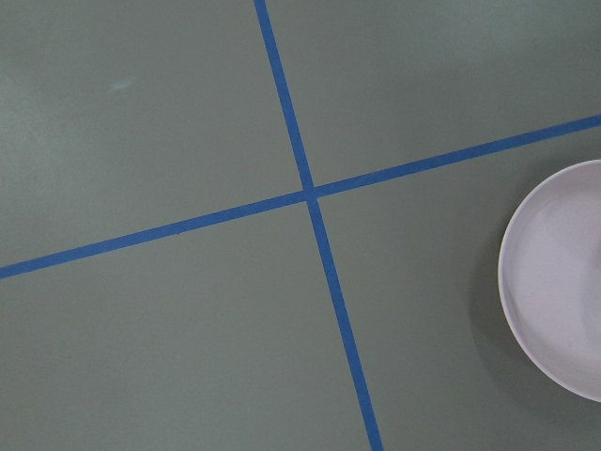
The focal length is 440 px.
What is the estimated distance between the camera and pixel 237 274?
1.257ft

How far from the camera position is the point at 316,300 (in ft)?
1.246

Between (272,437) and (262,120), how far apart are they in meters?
0.277

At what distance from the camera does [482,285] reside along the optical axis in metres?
0.379

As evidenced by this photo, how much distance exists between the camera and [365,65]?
40.0 centimetres

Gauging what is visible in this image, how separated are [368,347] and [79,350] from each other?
0.251 meters

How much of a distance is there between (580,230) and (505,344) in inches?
4.66

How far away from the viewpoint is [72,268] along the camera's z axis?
1.265 ft

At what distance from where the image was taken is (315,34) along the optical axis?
1.326ft

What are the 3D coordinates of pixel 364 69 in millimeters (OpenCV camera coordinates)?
(59, -145, 400)

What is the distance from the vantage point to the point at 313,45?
0.403 meters

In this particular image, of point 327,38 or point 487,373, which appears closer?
point 487,373

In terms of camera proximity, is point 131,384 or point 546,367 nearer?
point 546,367

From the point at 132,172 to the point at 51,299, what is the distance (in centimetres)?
13.2

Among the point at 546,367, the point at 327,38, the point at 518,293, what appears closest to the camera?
the point at 546,367

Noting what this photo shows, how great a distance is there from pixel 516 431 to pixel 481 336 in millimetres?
84

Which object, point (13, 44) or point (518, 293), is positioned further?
point (13, 44)

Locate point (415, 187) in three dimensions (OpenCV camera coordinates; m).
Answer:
(0.102, -0.036, 0.389)

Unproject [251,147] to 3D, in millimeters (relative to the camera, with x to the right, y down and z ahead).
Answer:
(-45, -72, 394)

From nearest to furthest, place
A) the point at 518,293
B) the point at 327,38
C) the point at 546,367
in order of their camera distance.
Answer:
the point at 546,367
the point at 518,293
the point at 327,38

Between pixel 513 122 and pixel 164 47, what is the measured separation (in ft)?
1.070

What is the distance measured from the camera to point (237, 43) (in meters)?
0.404

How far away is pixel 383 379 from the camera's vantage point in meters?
0.373
